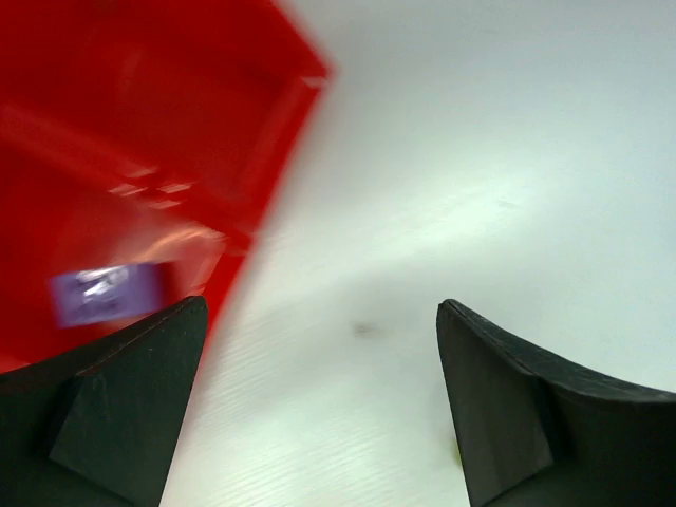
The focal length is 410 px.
### Can the hand, opened 2cm, get around the purple lego seen at (113,293)? Write 1 for yes and 0 for no.
0

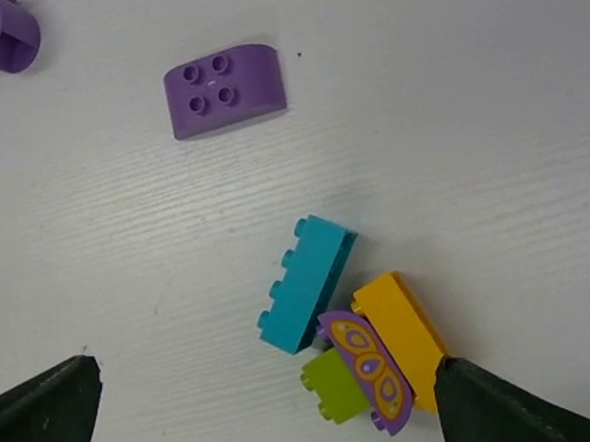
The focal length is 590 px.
### Can the hand, opened 7cm, get around the purple brick seen at (231,86)? Write 1 for yes and 0 for no.
1

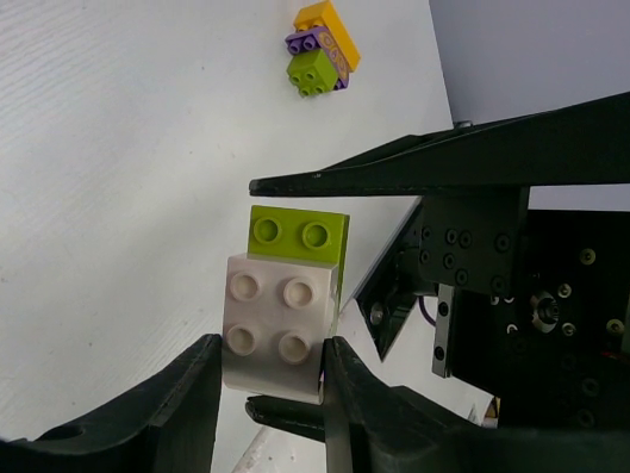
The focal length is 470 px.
### Can the hand, opened 3cm, get around the lime green brick seen at (312,74)? Write 1 for yes and 0 for no.
0

